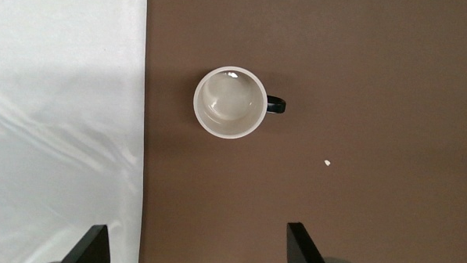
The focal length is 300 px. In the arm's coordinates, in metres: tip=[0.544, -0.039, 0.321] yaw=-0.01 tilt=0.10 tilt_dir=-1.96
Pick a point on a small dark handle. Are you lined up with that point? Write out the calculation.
Small dark handle: at (276, 105)
Where the gripper would land: (217, 114)
Error right in the image ~ 0.082 m
Error up in the image ~ 0.024 m
Image right, in the arm's axes = (cos(yaw), sin(yaw)) = (cos(-0.01), sin(-0.01)) = (1.000, -0.010)
Image up, in the arm's axes = (-sin(yaw), cos(yaw)) = (0.010, 1.000)
Move = error right * image right + error up * image up = 0.082 * (1.000, -0.010) + 0.024 * (0.010, 1.000) = (0.082, 0.023) m
New position = tip + move = (0.544, -0.039) + (0.082, 0.023) = (0.626, -0.016) m
Distance to move = sqrt(0.082**2 + 0.023**2) = 0.085 m
Lined up (within 0.02 m)? 0.085 >= 0.02, so no
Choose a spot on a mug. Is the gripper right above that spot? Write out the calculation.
Mug: at (233, 102)
Where the gripper would land: (217, 114)
Error right in the image ~ 0.026 m
Error up in the image ~ 0.017 m
Image right, in the arm's axes = (cos(yaw), sin(yaw)) = (cos(-0.01), sin(-0.01)) = (1.000, -0.010)
Image up, in the arm's axes = (-sin(yaw), cos(yaw)) = (0.010, 1.000)
Move = error right * image right + error up * image up = 0.026 * (1.000, -0.010) + 0.017 * (0.010, 1.000) = (0.026, 0.017) m
New position = tip + move = (0.544, -0.039) + (0.026, 0.017) = (0.570, -0.022) m
Distance to move = sqrt(0.026**2 + 0.017**2) = 0.031 m
Lined up (within 0.02 m)? 0.031 >= 0.02, so no
